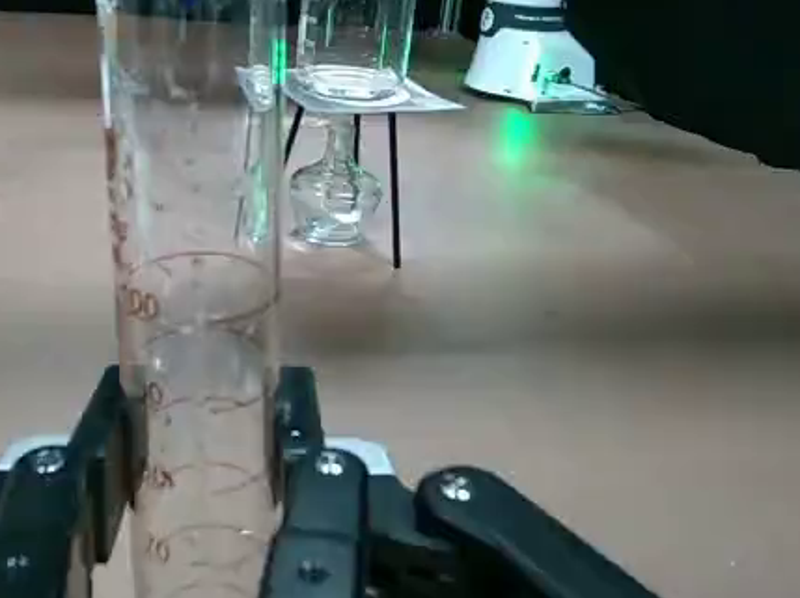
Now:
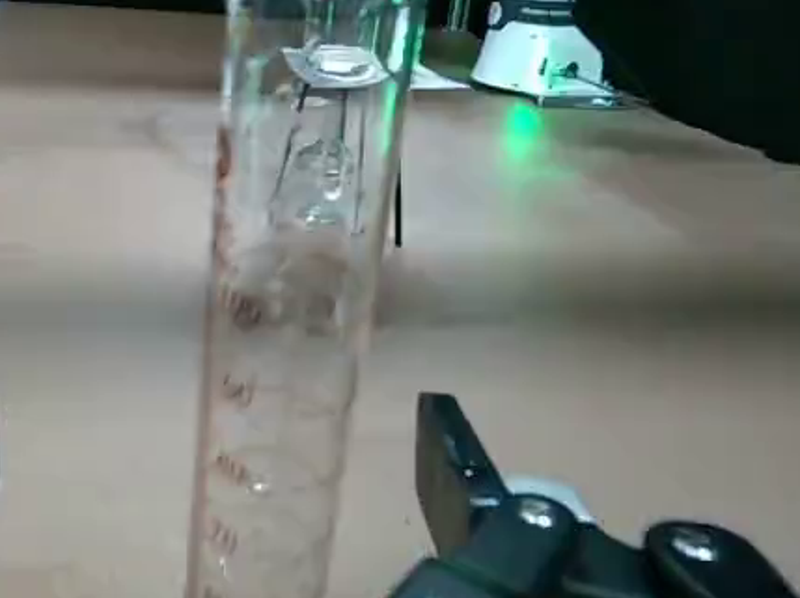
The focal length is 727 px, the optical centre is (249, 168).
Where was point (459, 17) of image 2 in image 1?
[450, 20]
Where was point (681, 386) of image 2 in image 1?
[685, 412]
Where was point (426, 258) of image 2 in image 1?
[422, 280]
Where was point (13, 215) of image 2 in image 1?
[8, 243]
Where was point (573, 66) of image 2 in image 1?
[566, 71]
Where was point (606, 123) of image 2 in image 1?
[600, 129]
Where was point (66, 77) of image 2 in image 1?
[57, 92]
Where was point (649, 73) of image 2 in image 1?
[642, 77]
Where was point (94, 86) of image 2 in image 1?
[86, 101]
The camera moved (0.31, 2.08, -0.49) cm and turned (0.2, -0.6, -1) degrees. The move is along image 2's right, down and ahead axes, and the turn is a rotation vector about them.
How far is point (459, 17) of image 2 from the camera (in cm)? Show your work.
Same point in image 1: (450, 20)
Lens distortion: small
Without the rotation = (450, 20) rotated by (-0.2, 0.6, 1) degrees = (461, 26)
Parallax in y = 26 - 17 = 9 px, too small to triangulate
Estimated depth ≈ 174.5 cm
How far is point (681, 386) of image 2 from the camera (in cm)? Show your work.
Same point in image 1: (685, 412)
Lens distortion: small
Without the rotation = (685, 412) rotated by (-0.2, 0.6, 1) degrees = (692, 424)
Parallax in y = 424 - 386 = 38 px
Pixels from centre = 424 - 168 = 256 px
Depth = (focal length * move down - pixels from centre * move ahead) / parallax = (727 * 2.08 - 256 * (-0.49)) / 38 = (1512.16 - (-125.44)) / 38 = 1637.6 / 38 = 43.1 cm
